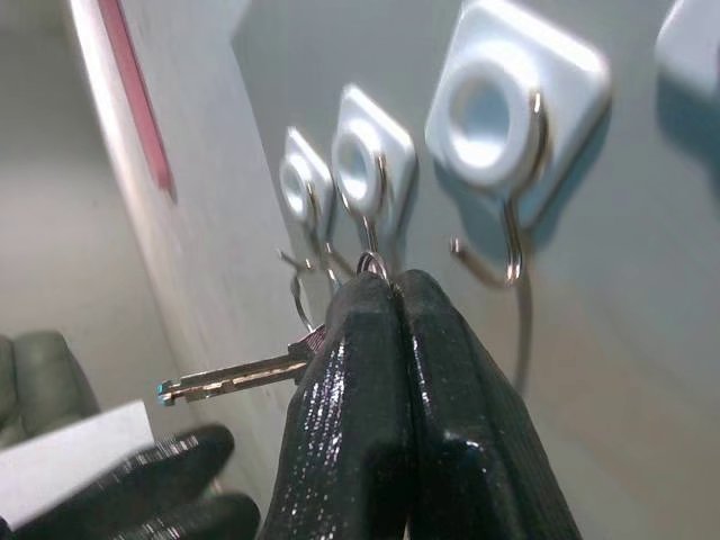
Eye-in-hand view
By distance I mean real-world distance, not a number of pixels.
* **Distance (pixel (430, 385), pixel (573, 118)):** 6.7 centimeters.
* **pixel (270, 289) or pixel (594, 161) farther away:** Pixel (270, 289).
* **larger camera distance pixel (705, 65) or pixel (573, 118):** Pixel (573, 118).
